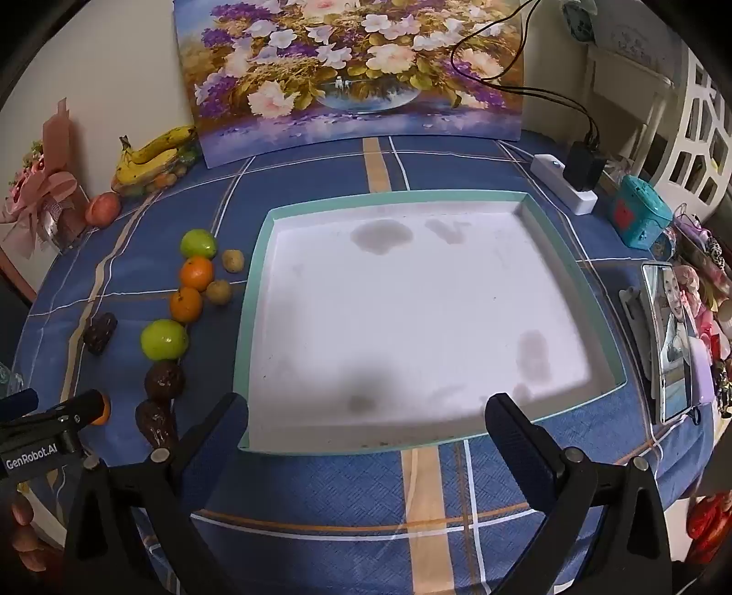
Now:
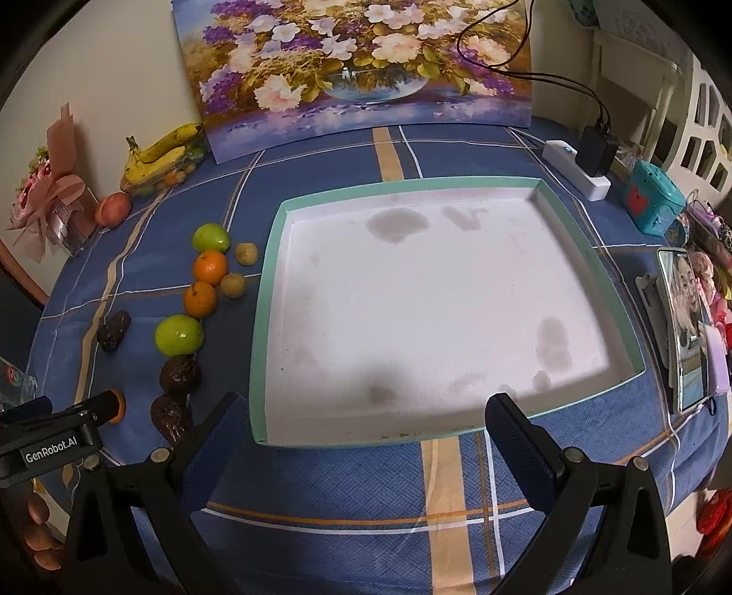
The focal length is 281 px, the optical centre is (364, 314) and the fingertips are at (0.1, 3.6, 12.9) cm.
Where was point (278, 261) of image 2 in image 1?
[263, 269]
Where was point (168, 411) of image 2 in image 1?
[152, 416]
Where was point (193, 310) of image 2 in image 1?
[179, 315]
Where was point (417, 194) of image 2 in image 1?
[404, 206]
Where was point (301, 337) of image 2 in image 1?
[283, 346]
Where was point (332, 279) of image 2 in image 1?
[316, 289]
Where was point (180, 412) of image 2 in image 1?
[164, 417]
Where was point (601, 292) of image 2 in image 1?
[584, 306]
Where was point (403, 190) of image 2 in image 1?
[390, 201]
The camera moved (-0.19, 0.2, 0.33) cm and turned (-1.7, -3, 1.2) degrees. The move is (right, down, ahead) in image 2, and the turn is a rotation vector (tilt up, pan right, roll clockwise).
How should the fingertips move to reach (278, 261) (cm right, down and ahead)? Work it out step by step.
In image 1: (263, 269)
Lens distortion: small
Corrected for the turn = (263, 269) rotated by (1.7, 3, -1.2) degrees = (278, 263)
Shift in y = 263 − 261 = 2 px, too small to triangulate
Depth by eye ≈ 24.7 cm
Right of the camera ≈ -8.0 cm
Down from the camera ≈ -4.9 cm
From the fingertips = (right, down, depth) − fingertips = (-8.0, -4.9, 24.7) − (0.1, 3.6, 12.9) = (-8.1, -8.5, 11.8) cm
If I closed now, would that point be between the fingertips? no
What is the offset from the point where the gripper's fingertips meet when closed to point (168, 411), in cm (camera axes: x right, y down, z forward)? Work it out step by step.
In image 1: (152, 416)
Lens distortion: too large to triangulate
Depth by eye ≈ 17.2 cm
Right of the camera ≈ -15.5 cm
Down from the camera ≈ 7.7 cm
From the fingertips = (right, down, depth) − fingertips = (-15.5, 7.7, 17.2) − (0.1, 3.6, 12.9) = (-15.6, 4.1, 4.3) cm
If I closed now, would that point be between the fingertips? no
